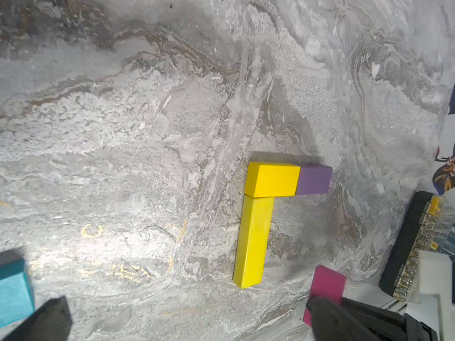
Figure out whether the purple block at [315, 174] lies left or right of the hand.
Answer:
right
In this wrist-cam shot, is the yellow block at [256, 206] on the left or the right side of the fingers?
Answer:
right
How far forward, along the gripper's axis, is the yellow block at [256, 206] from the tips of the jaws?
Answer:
approx. 14 centimetres
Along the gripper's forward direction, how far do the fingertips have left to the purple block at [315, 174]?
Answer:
approx. 19 centimetres
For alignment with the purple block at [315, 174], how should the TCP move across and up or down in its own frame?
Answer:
14 centimetres right, 4 centimetres down
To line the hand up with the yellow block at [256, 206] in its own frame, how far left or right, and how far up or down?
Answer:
6 centimetres right, 5 centimetres down
